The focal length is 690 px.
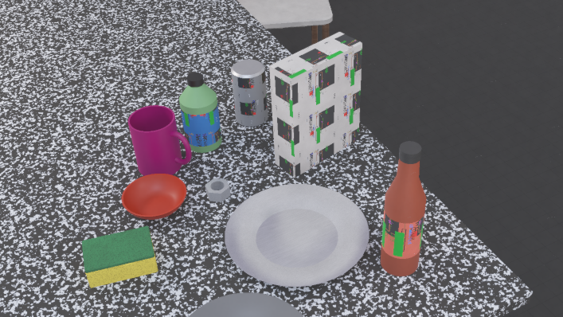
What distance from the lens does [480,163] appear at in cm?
266.8

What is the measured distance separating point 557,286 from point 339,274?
138.8cm

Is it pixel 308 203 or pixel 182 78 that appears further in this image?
pixel 182 78

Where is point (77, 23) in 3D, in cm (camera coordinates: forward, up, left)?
(176.9, 34.0, 51.4)

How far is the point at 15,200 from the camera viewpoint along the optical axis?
125.3cm

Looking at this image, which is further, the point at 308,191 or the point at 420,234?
the point at 308,191

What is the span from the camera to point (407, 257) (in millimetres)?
1049

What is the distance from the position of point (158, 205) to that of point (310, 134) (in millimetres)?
294

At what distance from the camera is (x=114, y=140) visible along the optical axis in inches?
54.32

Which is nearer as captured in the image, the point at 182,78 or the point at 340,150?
the point at 340,150

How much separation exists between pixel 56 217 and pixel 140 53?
554 millimetres

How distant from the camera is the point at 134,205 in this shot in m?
1.218

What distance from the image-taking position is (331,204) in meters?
1.193

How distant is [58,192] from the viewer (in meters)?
1.265

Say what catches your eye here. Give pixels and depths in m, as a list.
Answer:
- box [316, 102]: 1.207 m
- can [249, 92]: 1.340 m
- sponge [119, 256]: 1.078 m
- plate [296, 235]: 1.149 m

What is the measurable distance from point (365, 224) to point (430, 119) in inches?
72.62

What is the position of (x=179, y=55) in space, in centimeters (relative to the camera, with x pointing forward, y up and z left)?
(162.7, 24.0, 23.7)

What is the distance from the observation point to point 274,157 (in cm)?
131.8
